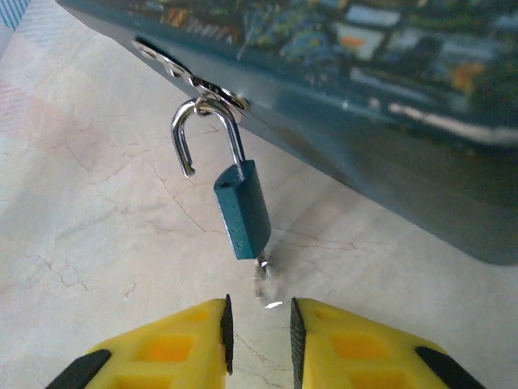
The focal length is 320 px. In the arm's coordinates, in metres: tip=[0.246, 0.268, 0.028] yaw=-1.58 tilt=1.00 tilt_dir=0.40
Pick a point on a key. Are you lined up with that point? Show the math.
Key: at (262, 279)
Going straight down, the gripper lands at: (290, 318)
Offset right in the image ≈ -0.011 m
Offset up in the image ≈ 0.014 m
Image right, in the arm's axes = (cos(yaw), sin(yaw)) = (cos(-1.58), sin(-1.58)) = (-0.009, -1.000)
Image up, in the arm's axes = (-sin(yaw), cos(yaw)) = (1.000, -0.009)
Move = offset right × image right + offset up × image up = -0.011 × (-0.009, -1.000) + 0.014 × (1.000, -0.009) = (0.014, 0.011) m
Goal = tip + move = (0.246, 0.268) + (0.014, 0.011) = (0.260, 0.279) m
Distance to move = √(0.014² + 0.011²) = 0.018 m
Lined up (within 0.02 m)? 0.018 < 0.02, so yes
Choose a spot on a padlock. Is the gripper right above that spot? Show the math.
Padlock: at (243, 208)
Going straight down, the gripper lands at: (290, 318)
Offset right in the image ≈ 0.003 m
Offset up in the image ≈ 0.029 m
Image right, in the arm's axes = (cos(yaw), sin(yaw)) = (cos(-1.58), sin(-1.58)) = (-0.009, -1.000)
Image up, in the arm's axes = (-sin(yaw), cos(yaw)) = (1.000, -0.009)
Move = offset right × image right + offset up × image up = 0.003 × (-0.009, -1.000) + 0.029 × (1.000, -0.009) = (0.029, -0.003) m
Goal = tip + move = (0.246, 0.268) + (0.029, -0.003) = (0.275, 0.265) m
Distance to move = √(0.029² + (-0.003)²) = 0.029 m
Lined up (within 0.02 m)? 0.029 ≥ 0.02, so no
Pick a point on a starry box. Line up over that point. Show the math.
Starry box: at (388, 106)
Going straight down, the gripper lands at: (290, 318)
Offset right in the image ≈ 0.049 m
Offset up in the image ≈ 0.021 m
Image right, in the arm's axes = (cos(yaw), sin(yaw)) = (cos(-1.58), sin(-1.58)) = (-0.009, -1.000)
Image up, in the arm's axes = (-sin(yaw), cos(yaw)) = (1.000, -0.009)
Move = offset right × image right + offset up × image up = 0.049 × (-0.009, -1.000) + 0.021 × (1.000, -0.009) = (0.021, -0.049) m
Goal = tip + move = (0.246, 0.268) + (0.021, -0.049) = (0.267, 0.219) m
Distance to move = √(0.021² + (-0.049)²) = 0.053 m
Already lined up (within 0.02 m)? 0.053 ≥ 0.02, so no
